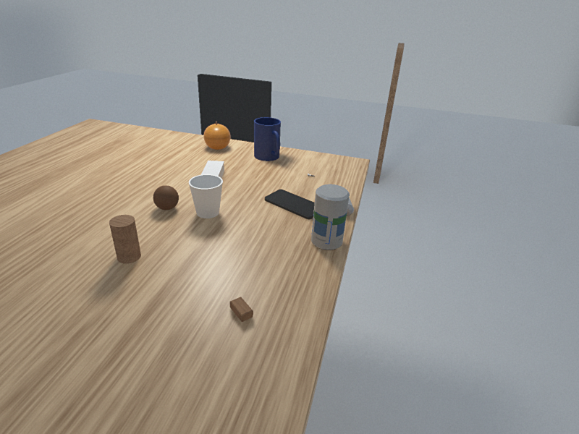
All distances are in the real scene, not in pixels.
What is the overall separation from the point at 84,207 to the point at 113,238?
24.9 cm

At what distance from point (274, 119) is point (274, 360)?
798 mm

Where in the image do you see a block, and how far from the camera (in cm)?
[241, 309], 62.3 cm

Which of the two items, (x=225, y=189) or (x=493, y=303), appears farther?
(x=493, y=303)

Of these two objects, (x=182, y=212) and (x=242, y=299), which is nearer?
(x=242, y=299)

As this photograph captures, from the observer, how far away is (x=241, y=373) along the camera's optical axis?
1.773ft

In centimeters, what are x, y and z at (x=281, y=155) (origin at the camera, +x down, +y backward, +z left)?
(-19.1, -121.9, 2.6)

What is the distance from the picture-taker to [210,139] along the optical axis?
1.192 m

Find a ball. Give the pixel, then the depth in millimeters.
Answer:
(166, 197), 870 millimeters

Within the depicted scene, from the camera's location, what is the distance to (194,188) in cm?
83.7

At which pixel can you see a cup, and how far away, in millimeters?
[206, 197], 846 millimeters

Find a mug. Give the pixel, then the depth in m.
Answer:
[267, 139], 1.142 m

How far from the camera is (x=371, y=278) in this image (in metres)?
2.106

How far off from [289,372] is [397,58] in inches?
100.66

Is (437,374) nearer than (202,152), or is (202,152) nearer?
(202,152)

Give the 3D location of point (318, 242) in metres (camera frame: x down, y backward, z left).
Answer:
(0.052, -0.793, -0.059)

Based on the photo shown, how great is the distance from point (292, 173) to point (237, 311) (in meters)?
0.566

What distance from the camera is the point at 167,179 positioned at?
1.039 m

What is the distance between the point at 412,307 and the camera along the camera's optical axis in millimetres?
1930

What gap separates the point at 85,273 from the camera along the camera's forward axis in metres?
0.702

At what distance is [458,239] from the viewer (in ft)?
8.136
